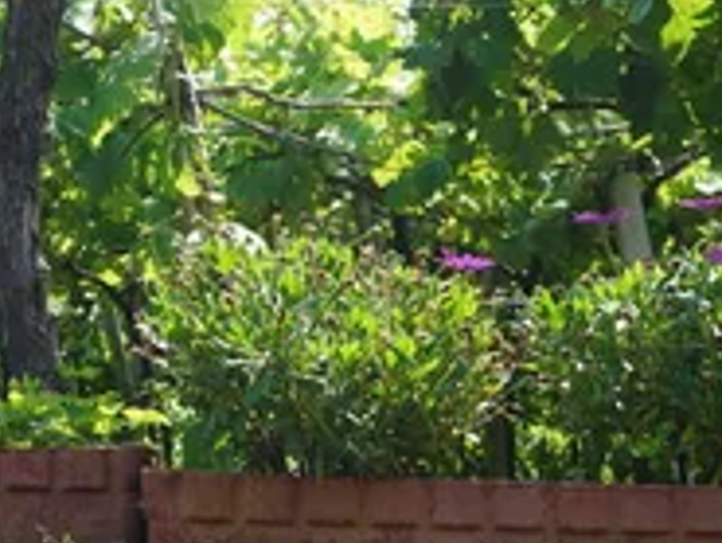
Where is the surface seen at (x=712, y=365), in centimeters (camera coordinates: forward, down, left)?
(374, 14, -52)

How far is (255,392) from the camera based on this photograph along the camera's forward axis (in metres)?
3.53

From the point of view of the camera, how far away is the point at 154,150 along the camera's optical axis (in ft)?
21.3

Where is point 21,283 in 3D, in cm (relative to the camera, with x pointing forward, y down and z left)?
(494, 2, 68)

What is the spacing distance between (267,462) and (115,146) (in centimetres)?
293

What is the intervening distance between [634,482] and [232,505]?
25.6 inches

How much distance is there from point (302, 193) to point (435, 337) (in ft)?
12.0

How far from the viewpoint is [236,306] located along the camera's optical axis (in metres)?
3.68

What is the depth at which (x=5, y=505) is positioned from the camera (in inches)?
146

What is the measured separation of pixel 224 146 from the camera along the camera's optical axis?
8160 mm

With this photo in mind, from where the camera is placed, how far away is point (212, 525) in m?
3.51

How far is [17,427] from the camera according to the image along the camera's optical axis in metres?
4.11

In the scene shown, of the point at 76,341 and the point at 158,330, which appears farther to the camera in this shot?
the point at 76,341

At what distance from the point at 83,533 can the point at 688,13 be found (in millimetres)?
2809

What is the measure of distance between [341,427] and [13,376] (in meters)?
1.47

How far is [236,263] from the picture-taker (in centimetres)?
375

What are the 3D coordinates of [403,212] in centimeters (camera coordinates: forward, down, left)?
(786, -19, -13)

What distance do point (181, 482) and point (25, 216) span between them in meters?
1.58

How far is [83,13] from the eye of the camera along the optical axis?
757cm
